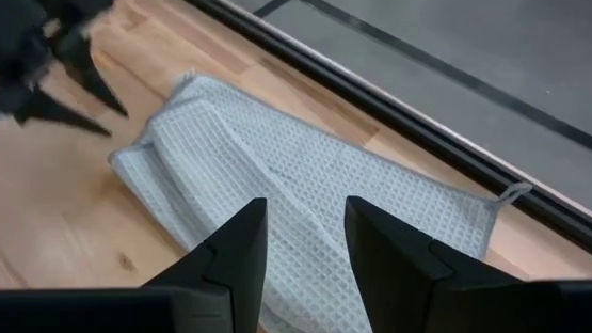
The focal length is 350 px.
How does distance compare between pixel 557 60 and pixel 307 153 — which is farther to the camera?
pixel 557 60

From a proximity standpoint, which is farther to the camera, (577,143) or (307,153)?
(577,143)

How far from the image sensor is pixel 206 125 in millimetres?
350

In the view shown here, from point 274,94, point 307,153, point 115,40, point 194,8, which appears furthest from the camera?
point 194,8

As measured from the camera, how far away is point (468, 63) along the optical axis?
165.6 centimetres

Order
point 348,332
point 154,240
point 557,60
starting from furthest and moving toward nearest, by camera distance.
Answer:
point 557,60 > point 154,240 > point 348,332

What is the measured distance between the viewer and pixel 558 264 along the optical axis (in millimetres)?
307

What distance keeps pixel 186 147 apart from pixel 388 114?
0.693 ft

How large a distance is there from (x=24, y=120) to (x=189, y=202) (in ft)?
0.503

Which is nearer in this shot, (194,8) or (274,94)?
(274,94)

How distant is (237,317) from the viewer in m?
0.064

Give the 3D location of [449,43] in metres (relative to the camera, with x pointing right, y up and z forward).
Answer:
(0.754, 0.607, 1.727)

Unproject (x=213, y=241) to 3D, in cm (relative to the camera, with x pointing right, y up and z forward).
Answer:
(-1.8, -1.6, 7.5)

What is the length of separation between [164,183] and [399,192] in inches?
8.97

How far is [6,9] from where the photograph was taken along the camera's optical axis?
0.755 ft

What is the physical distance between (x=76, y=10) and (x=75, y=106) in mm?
133

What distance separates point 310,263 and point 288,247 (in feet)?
0.078

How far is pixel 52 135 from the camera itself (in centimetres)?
36.7

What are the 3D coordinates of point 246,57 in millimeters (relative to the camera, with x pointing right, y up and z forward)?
(-63, 138, 435)

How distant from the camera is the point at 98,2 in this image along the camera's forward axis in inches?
11.80

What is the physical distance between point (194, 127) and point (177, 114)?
2.1cm

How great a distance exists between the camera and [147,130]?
346 millimetres

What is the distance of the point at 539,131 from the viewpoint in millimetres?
1452
